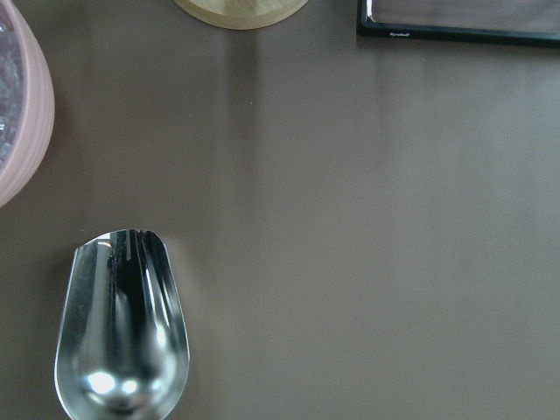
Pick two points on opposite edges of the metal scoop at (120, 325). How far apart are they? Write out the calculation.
Actual size ~ 8.9 cm
Edge pixels: (60, 325), (184, 325)
Apparent size = 184 - 60 = 124 px
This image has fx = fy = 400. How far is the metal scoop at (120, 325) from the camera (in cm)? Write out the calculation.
Depth = focal length * actual size / apparent size = 400 * 8.9 / 124 = 28.7 cm
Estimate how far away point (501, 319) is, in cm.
33.9
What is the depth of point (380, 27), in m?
0.326
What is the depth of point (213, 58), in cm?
33.2
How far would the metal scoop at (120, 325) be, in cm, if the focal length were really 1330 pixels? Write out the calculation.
Depth = focal length * actual size / apparent size = 1330 * 8.9 / 124 = 95.5 cm
